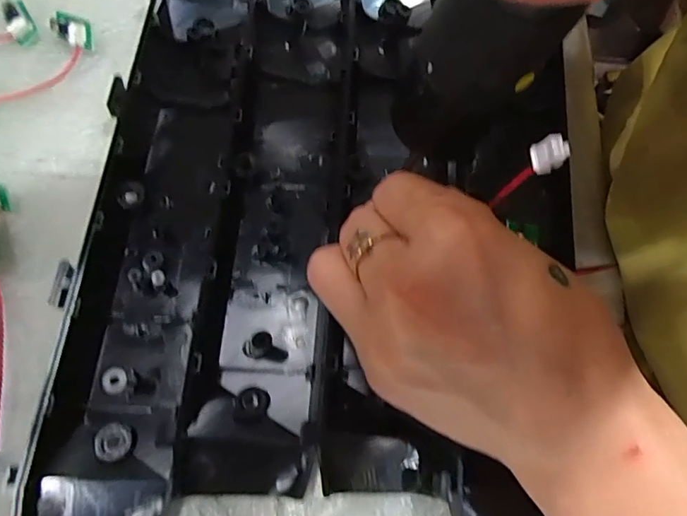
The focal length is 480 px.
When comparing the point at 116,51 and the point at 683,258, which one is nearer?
the point at 683,258

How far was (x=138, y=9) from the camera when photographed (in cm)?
28.2

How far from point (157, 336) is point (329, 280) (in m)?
0.097

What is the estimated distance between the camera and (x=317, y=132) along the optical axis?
24.3 cm

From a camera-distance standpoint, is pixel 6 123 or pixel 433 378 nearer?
pixel 433 378

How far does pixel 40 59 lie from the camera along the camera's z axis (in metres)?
0.274

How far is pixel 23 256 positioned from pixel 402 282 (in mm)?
195

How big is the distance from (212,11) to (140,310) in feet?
0.547

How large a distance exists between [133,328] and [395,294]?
13.8cm

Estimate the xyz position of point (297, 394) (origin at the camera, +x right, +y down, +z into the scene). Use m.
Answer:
(-0.019, 0.056, 0.200)

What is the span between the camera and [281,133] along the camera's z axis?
0.243 meters

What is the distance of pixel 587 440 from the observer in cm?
13.0

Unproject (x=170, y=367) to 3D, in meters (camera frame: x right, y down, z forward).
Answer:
(-0.072, 0.046, 0.207)

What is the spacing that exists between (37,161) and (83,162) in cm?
2.4

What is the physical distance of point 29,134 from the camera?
25.6 cm

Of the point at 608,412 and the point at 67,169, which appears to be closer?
the point at 608,412

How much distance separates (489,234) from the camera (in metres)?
0.125

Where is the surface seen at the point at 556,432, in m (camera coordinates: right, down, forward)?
(0.061, 0.050, 0.133)

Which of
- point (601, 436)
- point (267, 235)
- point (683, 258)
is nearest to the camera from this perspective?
point (601, 436)

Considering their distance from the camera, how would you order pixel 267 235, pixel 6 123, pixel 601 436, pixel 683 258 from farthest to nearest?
pixel 6 123 > pixel 267 235 > pixel 683 258 > pixel 601 436

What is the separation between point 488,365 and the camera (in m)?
0.128

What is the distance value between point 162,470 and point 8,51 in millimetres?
240

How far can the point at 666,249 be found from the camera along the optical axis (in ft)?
0.593
